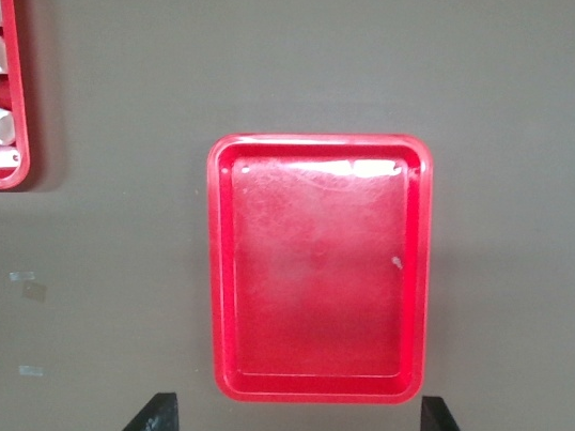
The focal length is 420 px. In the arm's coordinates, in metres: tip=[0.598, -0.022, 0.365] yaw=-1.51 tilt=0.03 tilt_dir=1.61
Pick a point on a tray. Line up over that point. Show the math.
Tray: pixel (320, 217)
Spot straight below the gripper: (328, 267)
Gap right in the image: about -0.010 m
Gap up in the image: about 0.064 m
Image right, in the arm's axes = (cos(yaw), sin(yaw)) = (cos(-1.51), sin(-1.51)) = (0.061, -0.998)
Image up, in the arm's axes = (-sin(yaw), cos(yaw)) = (0.998, 0.061)
Move = gap right * image right + gap up * image up = -0.010 * (0.061, -0.998) + 0.064 * (0.998, 0.061) = (0.063, 0.014) m
Target = tip + move = (0.598, -0.022) + (0.063, 0.014) = (0.661, -0.008) m
Length of the move = sqrt(0.063^2 + 0.014^2) = 0.065 m
Already lined up (within 0.02 m)? 0.065 >= 0.02, so no
